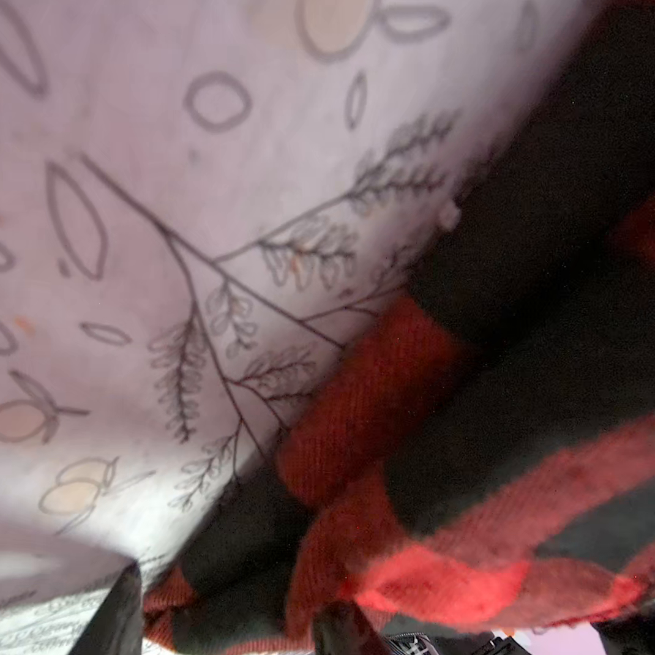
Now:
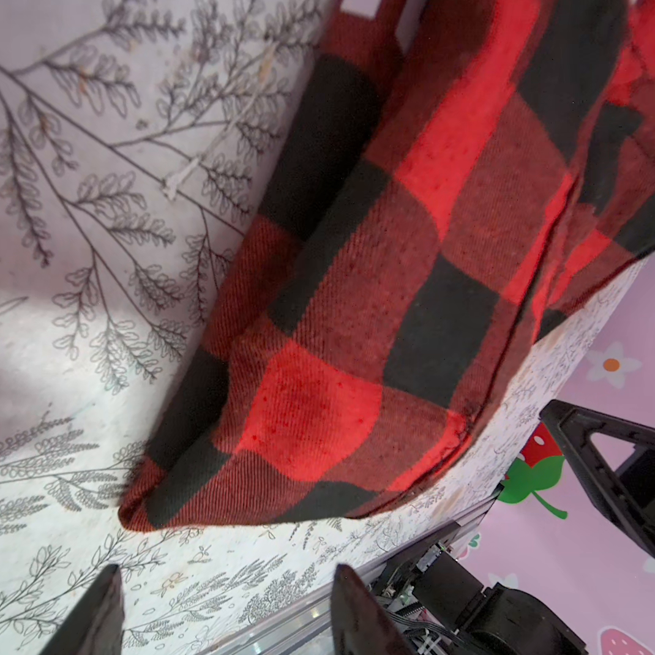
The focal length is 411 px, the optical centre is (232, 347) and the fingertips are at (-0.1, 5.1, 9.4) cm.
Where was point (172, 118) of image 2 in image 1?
[384, 282]
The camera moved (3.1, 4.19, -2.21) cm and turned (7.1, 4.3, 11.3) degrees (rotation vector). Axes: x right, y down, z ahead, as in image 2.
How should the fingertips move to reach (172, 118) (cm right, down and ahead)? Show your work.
Match in image 1: (384, 282)
Lens distortion: small
Without the rotation = (384, 282) rotated by (-7.1, -4.3, -11.3) degrees = (338, 310)
Disparity in y = 310 - 118 = 192 px
Pixels from centre = 310 - 347 = -37 px
Depth = (focal length * move down - pixels from centre * move ahead) / disparity = (411 * 4.19 - (-37) * (-2.21)) / 192 = (1722.09 - 81.77) / 192 = 1640.32 / 192 = 8.5 cm
Right of the camera: about -1.2 cm
Down from the camera: about -4.5 cm
Offset = (right, down, depth) - fingertips = (-1.2, -4.5, 8.5) - (-0.1, 5.1, 9.4) = (-1.1, -9.6, -0.9) cm
Between the fingers? no
